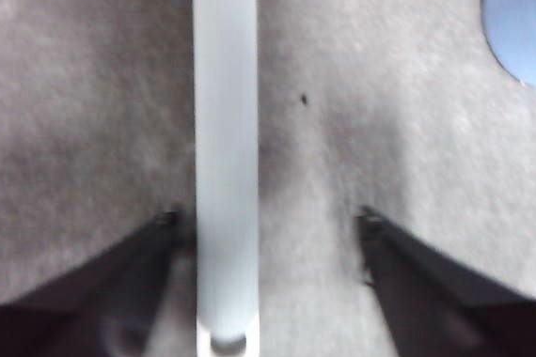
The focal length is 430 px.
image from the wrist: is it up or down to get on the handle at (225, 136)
Up

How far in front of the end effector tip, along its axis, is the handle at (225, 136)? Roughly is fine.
~1 cm

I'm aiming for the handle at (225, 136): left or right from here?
Left

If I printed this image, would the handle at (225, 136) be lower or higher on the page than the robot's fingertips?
Higher

